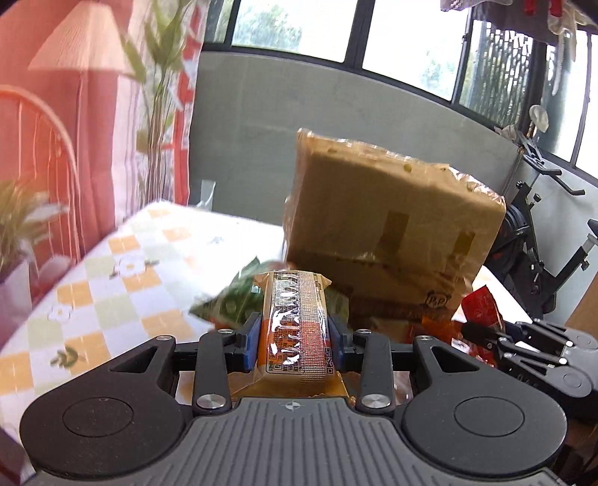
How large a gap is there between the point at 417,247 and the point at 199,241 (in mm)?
369

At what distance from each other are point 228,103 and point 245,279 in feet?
4.370

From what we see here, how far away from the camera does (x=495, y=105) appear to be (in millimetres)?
1474

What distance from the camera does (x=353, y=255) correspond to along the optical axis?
34.5 centimetres

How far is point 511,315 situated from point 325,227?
49.2cm

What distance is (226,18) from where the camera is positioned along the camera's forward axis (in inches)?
45.65

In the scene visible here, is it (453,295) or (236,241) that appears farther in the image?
(236,241)

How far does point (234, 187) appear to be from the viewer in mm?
1549

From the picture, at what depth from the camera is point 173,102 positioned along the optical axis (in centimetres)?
61.8

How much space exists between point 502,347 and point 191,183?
125.4 centimetres

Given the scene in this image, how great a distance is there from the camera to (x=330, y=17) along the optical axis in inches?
46.75

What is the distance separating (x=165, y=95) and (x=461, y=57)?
184.4 cm

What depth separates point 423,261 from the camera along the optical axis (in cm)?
34.5

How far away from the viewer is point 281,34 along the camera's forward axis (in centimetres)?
124.3

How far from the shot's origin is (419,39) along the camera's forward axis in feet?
4.055

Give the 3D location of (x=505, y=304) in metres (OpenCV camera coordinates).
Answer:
(0.486, 0.119, 0.499)

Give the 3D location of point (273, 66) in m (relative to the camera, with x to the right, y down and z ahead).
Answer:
(-0.107, -0.968, 1.219)

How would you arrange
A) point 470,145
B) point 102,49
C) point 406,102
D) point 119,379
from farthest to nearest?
point 470,145, point 406,102, point 102,49, point 119,379

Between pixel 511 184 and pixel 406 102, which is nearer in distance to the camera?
pixel 406 102

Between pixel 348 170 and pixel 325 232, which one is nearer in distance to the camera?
pixel 348 170

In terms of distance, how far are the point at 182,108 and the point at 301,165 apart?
576mm

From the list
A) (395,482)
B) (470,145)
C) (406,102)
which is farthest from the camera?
(470,145)

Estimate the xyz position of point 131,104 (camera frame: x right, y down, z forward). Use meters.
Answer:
(-0.333, -0.304, 0.444)
